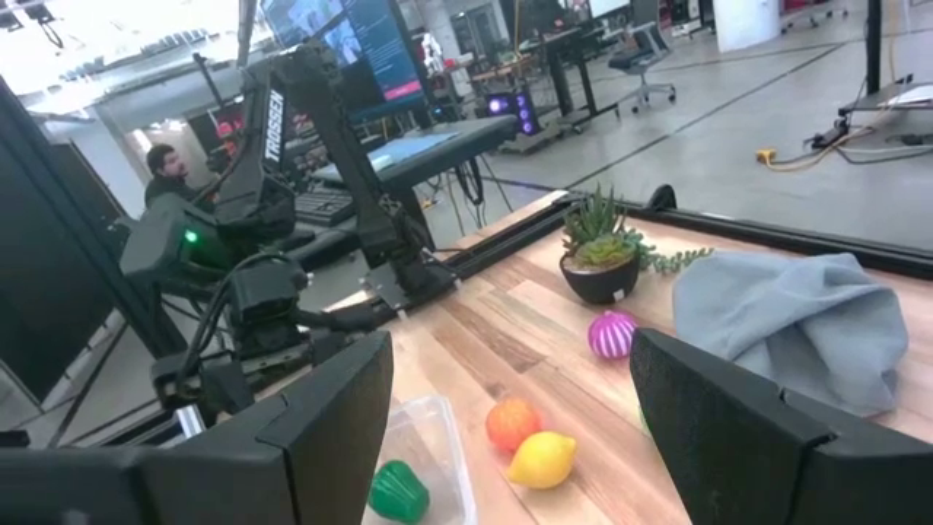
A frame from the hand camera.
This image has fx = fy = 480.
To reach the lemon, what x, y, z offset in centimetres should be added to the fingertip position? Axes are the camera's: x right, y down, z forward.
(5.1, 14.2, 28.0)
